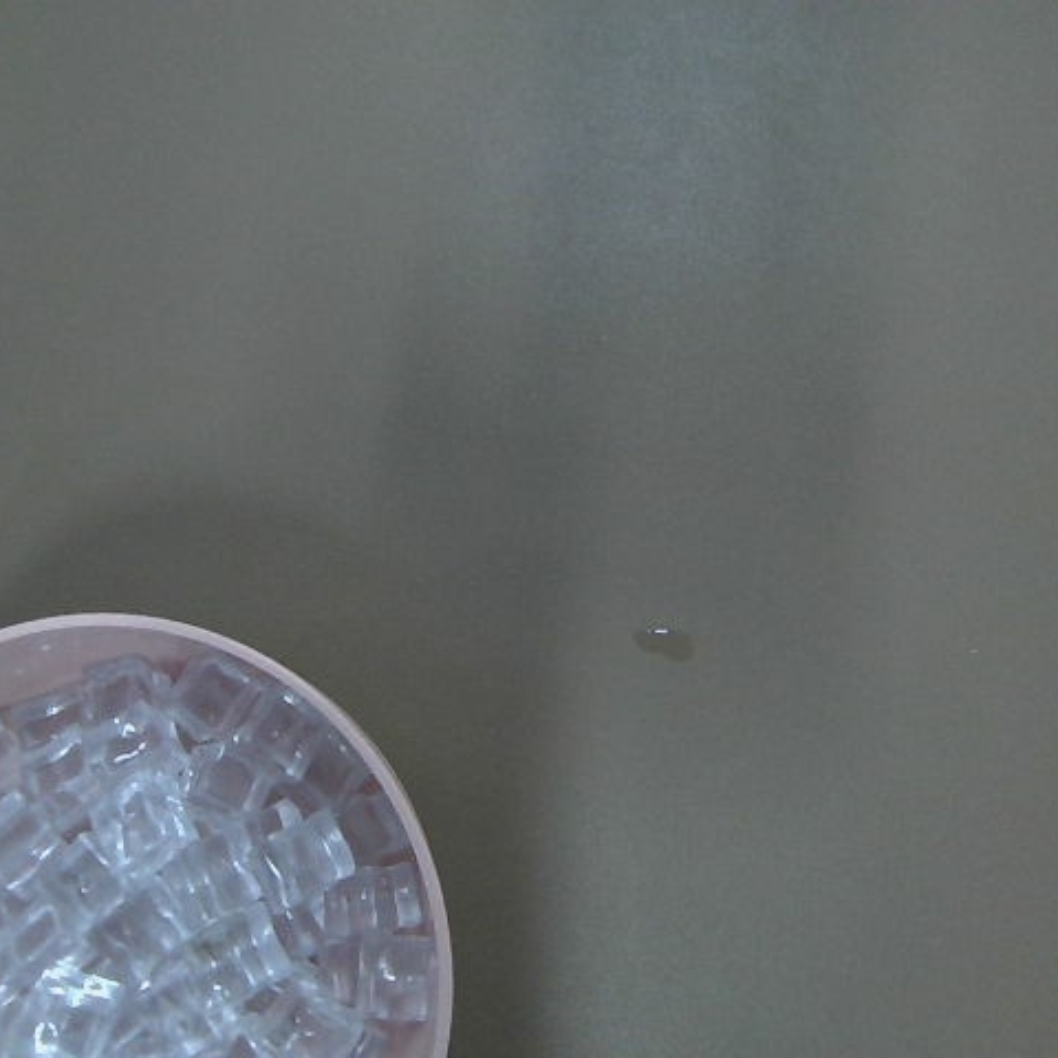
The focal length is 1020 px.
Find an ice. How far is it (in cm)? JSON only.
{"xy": [212, 693], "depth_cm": 32.2}
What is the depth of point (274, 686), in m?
0.316
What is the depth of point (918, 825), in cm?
36.7
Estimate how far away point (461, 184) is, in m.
0.395
